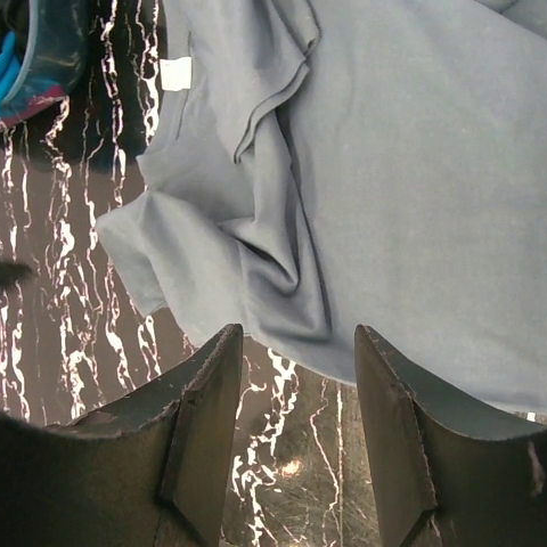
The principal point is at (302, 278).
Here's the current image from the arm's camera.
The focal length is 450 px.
What are the components, in cm, of the vector that starts at the fingertips and ends at the small white label? Use camera axes x right, y down, z forward.
=> -11.5, -21.2, 25.8
